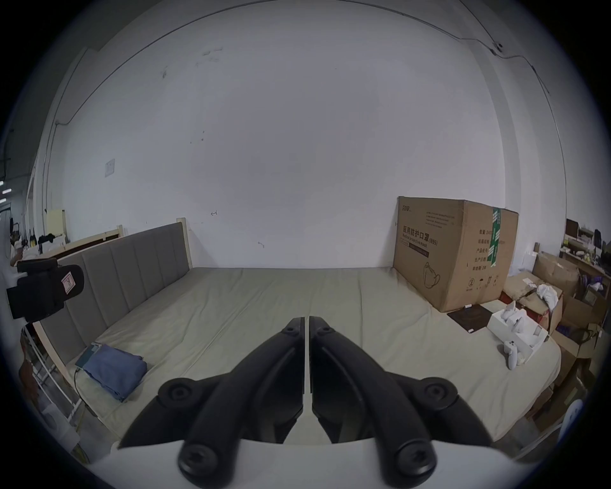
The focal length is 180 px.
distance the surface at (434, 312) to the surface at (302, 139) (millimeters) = 1184
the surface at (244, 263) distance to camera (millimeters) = 1215
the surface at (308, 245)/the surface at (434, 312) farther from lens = surface at (308, 245)
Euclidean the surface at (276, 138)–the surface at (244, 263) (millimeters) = 866
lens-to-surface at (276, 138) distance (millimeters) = 1007
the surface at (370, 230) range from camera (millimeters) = 1147
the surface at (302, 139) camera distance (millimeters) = 1009
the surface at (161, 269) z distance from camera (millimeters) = 856
